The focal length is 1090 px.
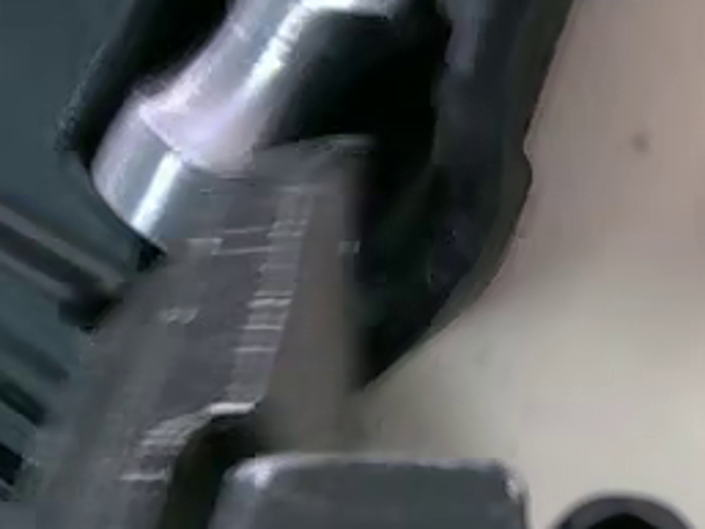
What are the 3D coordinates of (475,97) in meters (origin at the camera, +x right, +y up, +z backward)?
(0.012, 0.016, -0.101)

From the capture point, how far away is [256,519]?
0.211 feet

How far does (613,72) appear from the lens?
120 mm

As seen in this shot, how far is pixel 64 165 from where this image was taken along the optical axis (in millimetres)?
133

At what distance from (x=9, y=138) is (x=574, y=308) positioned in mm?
71

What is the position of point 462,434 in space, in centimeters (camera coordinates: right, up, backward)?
(1.4, -2.1, -13.7)

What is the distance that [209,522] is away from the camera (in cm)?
6.9

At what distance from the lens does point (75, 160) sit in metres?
0.132

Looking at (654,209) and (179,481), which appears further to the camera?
(654,209)

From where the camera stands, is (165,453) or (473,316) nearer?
(165,453)

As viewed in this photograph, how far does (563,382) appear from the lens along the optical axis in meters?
0.129

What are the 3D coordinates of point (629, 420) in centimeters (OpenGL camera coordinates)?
(3.2, -1.8, -12.5)

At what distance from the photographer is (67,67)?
132mm

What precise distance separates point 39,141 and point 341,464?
0.272 ft

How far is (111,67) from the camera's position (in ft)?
0.421

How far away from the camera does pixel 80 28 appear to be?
13.0 centimetres

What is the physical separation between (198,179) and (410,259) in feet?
0.078

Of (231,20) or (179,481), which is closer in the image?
(179,481)

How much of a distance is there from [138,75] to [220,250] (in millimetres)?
41

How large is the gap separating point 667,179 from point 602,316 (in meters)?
0.018

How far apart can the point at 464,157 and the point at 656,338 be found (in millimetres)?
35
